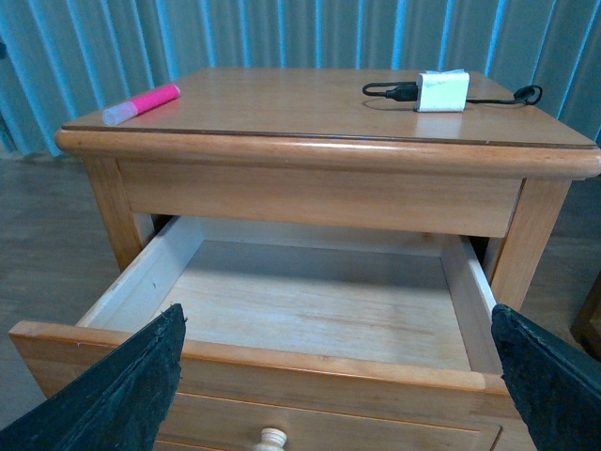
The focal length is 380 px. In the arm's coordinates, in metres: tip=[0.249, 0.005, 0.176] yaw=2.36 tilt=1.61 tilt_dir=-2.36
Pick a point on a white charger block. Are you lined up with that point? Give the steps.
White charger block: at (441, 91)
Spot straight below the gripper: below the image
Gap right in the image ~ 0.127 m
Gap up in the image ~ 0.298 m
Image right, in the arm's axes = (cos(yaw), sin(yaw)) = (cos(2.36), sin(2.36)) = (-0.710, 0.704)
Image up, in the arm's axes = (-sin(yaw), cos(yaw)) = (-0.704, -0.710)
Move = gap right * image right + gap up * image up = 0.127 * (-0.710, 0.704) + 0.298 * (-0.704, -0.710) = (-0.300, -0.122) m
New position = tip + move = (0.249, 0.005) + (-0.300, -0.122) = (-0.051, -0.117) m
Distance to move = sqrt((-0.300)**2 + (-0.122)**2) = 0.324 m
Lined up (within 0.02 m)? 0.324 >= 0.02, so no
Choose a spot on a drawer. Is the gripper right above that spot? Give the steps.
Drawer: at (310, 311)
Spot straight below the gripper: below the image
Gap right in the image ~ -0.003 m
Gap up in the image ~ 0.245 m
Image right, in the arm's axes = (cos(yaw), sin(yaw)) = (cos(2.36), sin(2.36)) = (-0.710, 0.704)
Image up, in the arm's axes = (-sin(yaw), cos(yaw)) = (-0.704, -0.710)
Move = gap right * image right + gap up * image up = -0.003 * (-0.710, 0.704) + 0.245 * (-0.704, -0.710) = (-0.170, -0.176) m
New position = tip + move = (0.249, 0.005) + (-0.170, -0.176) = (0.079, -0.171) m
Distance to move = sqrt((-0.170)**2 + (-0.176)**2) = 0.245 m
Lined up (within 0.02 m)? 0.245 >= 0.02, so no
